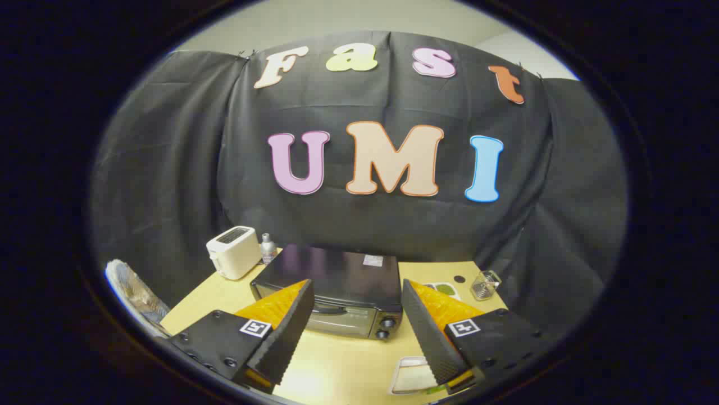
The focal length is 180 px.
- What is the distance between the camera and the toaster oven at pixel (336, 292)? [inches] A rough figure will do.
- 13 inches
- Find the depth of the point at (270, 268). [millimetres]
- 392 millimetres
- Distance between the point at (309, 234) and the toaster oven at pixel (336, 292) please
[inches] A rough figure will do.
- 20 inches
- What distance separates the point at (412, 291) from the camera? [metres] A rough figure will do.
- 0.12 metres
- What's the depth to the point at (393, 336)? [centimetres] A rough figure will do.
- 37 centimetres
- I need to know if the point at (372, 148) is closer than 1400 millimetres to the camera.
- yes
